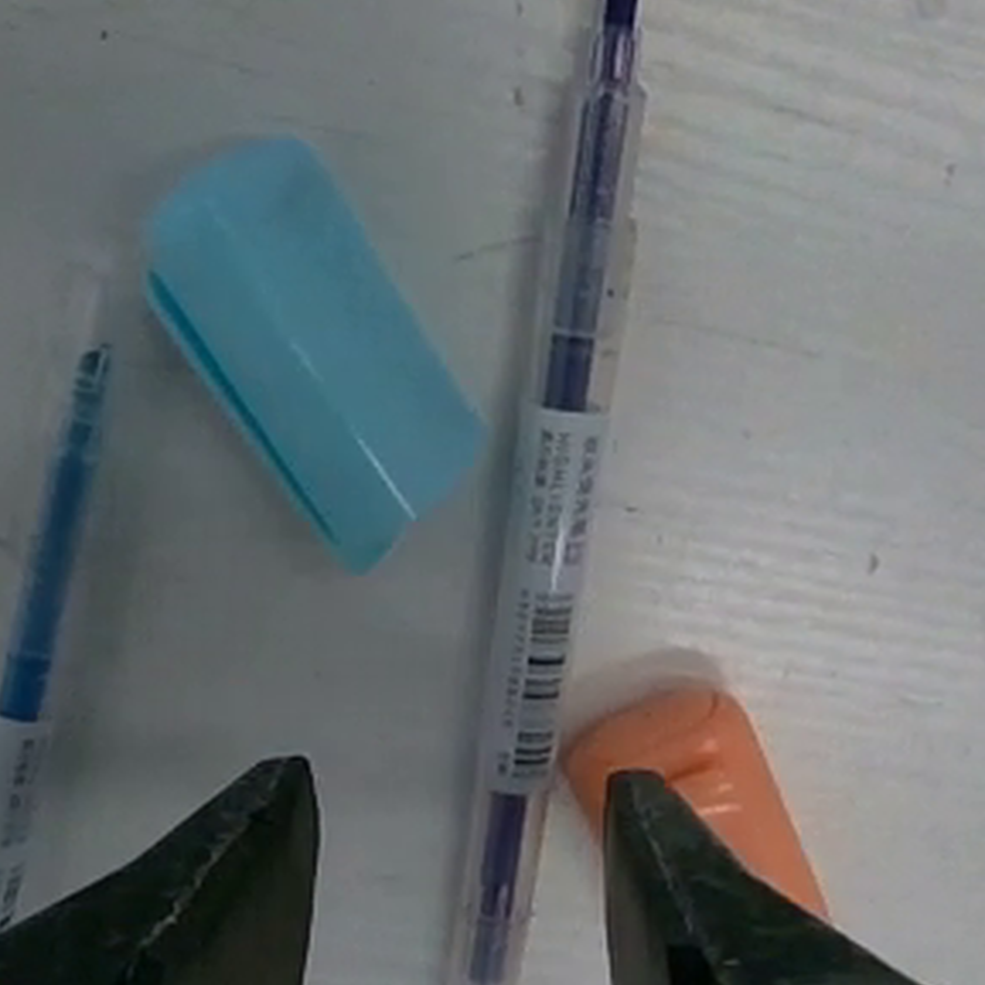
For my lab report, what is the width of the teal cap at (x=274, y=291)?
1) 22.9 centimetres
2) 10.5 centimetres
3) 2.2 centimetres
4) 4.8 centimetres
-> 3
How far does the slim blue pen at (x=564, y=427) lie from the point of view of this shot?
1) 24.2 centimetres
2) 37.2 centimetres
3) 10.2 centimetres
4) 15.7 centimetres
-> 4
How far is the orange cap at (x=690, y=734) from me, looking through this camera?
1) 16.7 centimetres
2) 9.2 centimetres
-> 1
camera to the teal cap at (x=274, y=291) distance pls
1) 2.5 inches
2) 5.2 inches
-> 2
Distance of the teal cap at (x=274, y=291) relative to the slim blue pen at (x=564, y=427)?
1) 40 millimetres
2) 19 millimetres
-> 1
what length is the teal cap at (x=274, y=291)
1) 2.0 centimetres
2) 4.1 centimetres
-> 2
